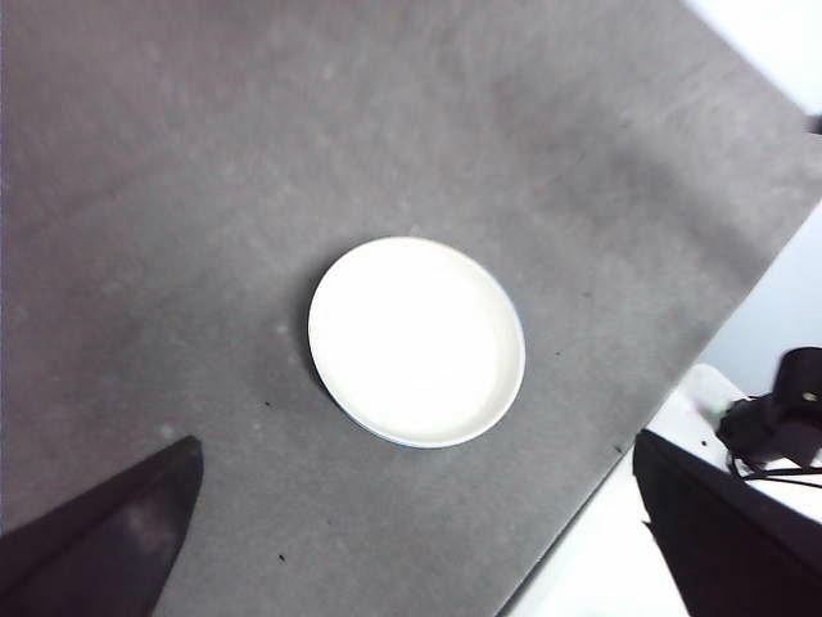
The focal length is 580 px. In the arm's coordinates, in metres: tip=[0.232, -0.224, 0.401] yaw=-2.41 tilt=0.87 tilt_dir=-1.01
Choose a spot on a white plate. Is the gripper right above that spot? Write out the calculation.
White plate: pixel (415, 330)
Where the gripper would land: (325, 576)
Error right in the image ≈ 0.068 m
Error up in the image ≈ 0.210 m
Image right, in the arm's axes = (cos(yaw), sin(yaw)) = (cos(-2.41), sin(-2.41)) = (-0.744, -0.668)
Image up, in the arm's axes = (-sin(yaw), cos(yaw)) = (0.668, -0.744)
Move = error right × image right + error up × image up = 0.068 × (-0.744, -0.668) + 0.210 × (0.668, -0.744) = (0.090, -0.202) m
Goal = tip + move = (0.232, -0.224) + (0.090, -0.202) = (0.322, -0.426) m
Length of the move = √(0.090² + (-0.202)²) = 0.221 m
Lined up (within 0.02 m)? 0.221 ≥ 0.02, so no
